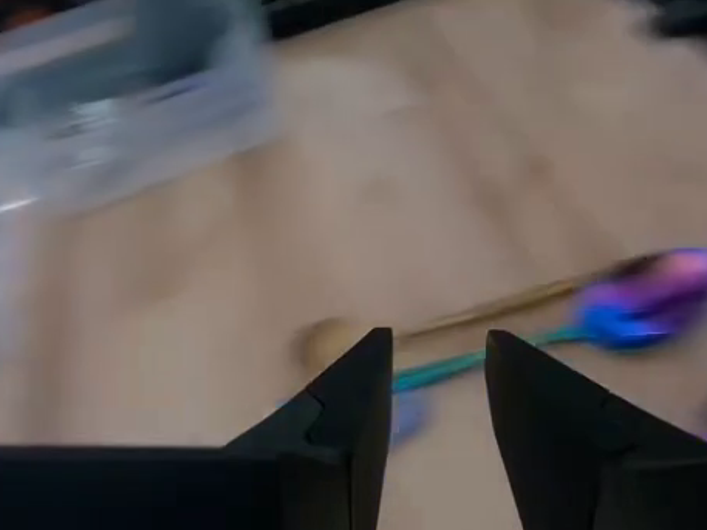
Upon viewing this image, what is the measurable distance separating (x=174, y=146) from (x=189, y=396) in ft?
0.612

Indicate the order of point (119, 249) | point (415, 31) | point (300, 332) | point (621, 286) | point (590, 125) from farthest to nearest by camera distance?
point (415, 31), point (119, 249), point (590, 125), point (300, 332), point (621, 286)

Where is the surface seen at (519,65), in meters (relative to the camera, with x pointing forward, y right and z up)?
(0.365, 0.124, 0.149)

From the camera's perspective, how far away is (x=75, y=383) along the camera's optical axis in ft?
0.925

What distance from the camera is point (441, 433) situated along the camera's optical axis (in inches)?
8.37

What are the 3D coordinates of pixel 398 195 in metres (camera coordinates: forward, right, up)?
(0.310, 0.028, 0.043)

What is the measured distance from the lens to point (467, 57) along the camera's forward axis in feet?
1.268

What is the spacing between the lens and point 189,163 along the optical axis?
374 mm

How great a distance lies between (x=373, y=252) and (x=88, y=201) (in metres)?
0.221

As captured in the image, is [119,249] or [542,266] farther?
[119,249]

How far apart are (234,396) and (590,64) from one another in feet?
1.063

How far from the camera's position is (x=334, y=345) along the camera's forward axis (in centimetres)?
23.6

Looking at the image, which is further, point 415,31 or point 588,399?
point 415,31

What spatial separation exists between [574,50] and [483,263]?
21.2 centimetres

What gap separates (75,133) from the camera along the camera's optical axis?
0.381m

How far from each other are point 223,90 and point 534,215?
221 millimetres

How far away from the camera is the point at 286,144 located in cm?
37.2

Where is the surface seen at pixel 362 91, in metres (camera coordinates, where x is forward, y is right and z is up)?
(0.391, 0.008, 0.134)

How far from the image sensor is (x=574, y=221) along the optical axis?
26.4cm

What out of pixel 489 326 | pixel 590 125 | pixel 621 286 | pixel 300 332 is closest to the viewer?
pixel 621 286

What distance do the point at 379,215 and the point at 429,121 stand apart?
93 mm

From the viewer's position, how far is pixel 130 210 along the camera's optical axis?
36.7 cm

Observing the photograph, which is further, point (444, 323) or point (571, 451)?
point (444, 323)
